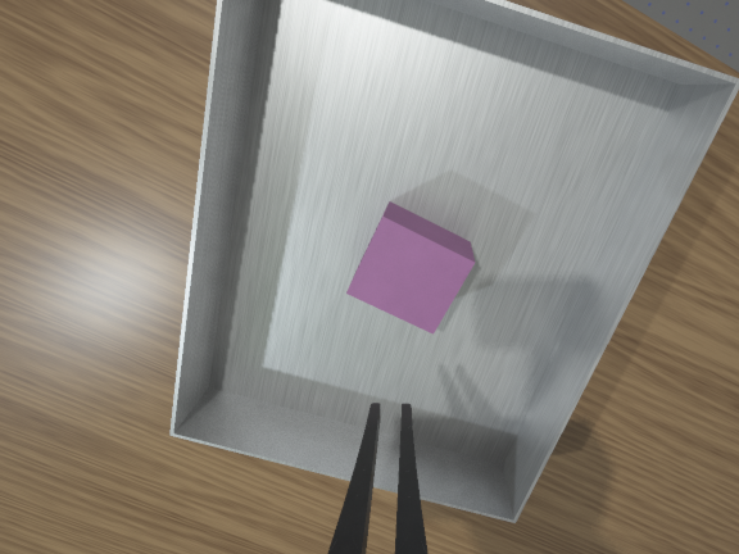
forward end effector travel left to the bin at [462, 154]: 156 millimetres
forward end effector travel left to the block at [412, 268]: 118 millimetres
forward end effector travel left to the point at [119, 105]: 165 millimetres
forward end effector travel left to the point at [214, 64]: 104 millimetres
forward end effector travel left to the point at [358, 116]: 157 millimetres
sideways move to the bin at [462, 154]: right 36 millimetres
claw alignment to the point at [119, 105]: left 166 millimetres, then up 100 millimetres
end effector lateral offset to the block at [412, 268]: right 7 millimetres
